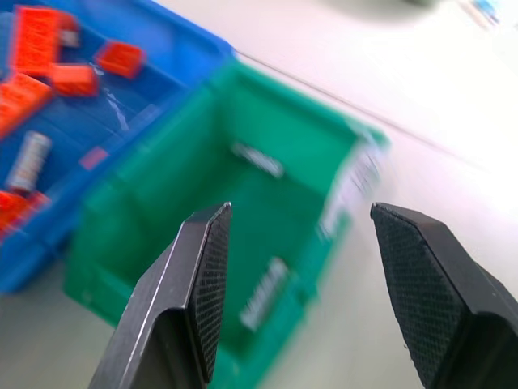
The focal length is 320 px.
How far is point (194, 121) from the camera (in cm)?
20.1
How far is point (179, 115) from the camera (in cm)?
19.1
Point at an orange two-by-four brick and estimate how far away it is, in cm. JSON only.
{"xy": [36, 28], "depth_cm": 27.5}
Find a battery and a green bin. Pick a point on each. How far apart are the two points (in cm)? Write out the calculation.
Battery: pixel (22, 180), depth ~ 21.8 cm
Green bin: pixel (248, 143), depth ~ 25.4 cm
Offset across the image ~ 15.9 cm
Depth offset = 25.4 - 21.8 = 3.6 cm
Total distance = sqrt(offset across the image**2 + depth offset**2) = sqrt(15.9**2 + 3.6**2) = 16.3 cm
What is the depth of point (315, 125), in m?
0.218
